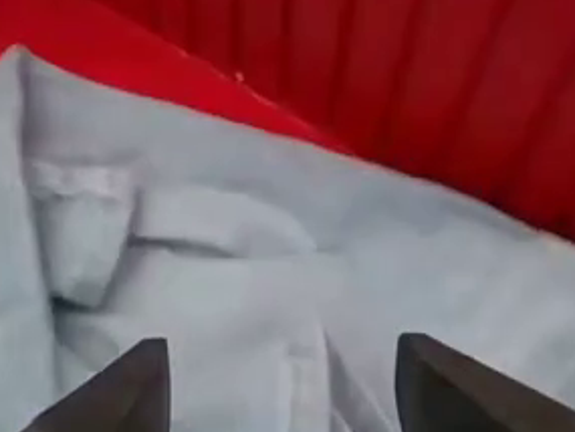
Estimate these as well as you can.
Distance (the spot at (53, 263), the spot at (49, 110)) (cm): 11
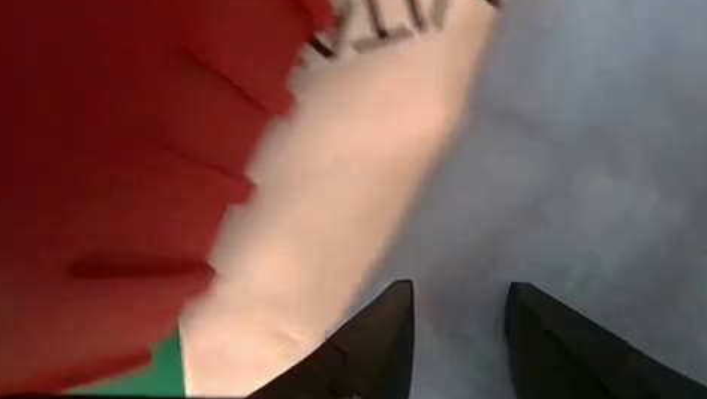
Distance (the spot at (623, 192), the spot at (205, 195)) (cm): 11
